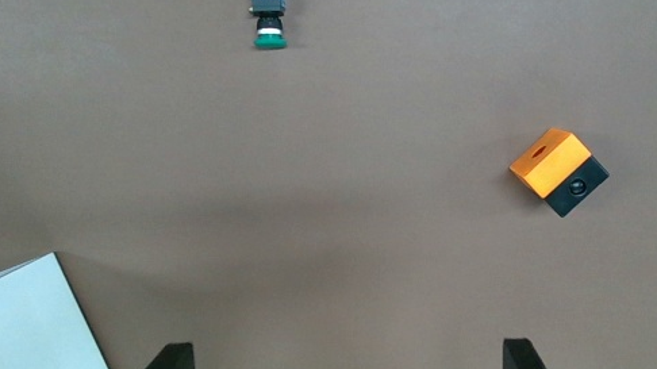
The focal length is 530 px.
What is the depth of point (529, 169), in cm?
58.6
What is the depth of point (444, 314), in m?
0.678
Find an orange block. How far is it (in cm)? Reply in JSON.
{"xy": [557, 153], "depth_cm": 56.9}
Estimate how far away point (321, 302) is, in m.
0.676
